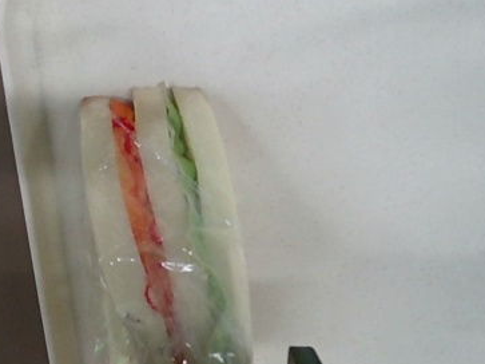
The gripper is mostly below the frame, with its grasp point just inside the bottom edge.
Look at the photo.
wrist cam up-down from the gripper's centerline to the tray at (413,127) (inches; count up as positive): 3
